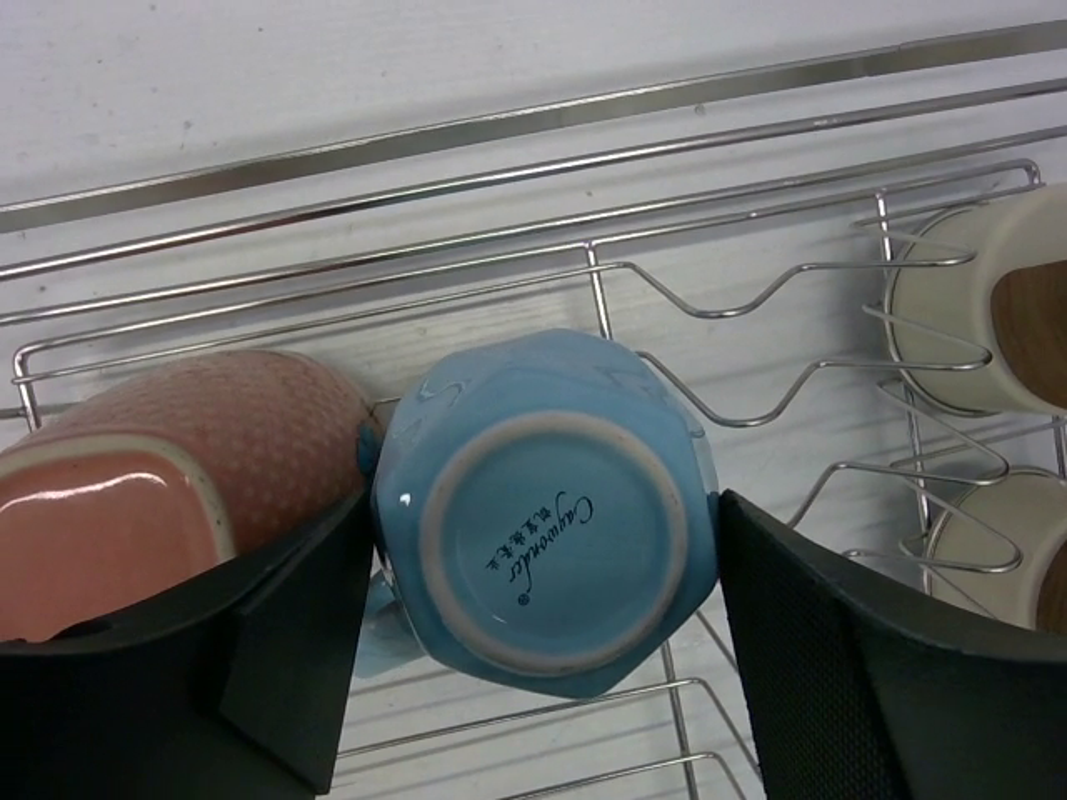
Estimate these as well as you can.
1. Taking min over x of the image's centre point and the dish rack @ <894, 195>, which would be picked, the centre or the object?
The centre.
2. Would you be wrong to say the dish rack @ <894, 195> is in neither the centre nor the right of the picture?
Yes.
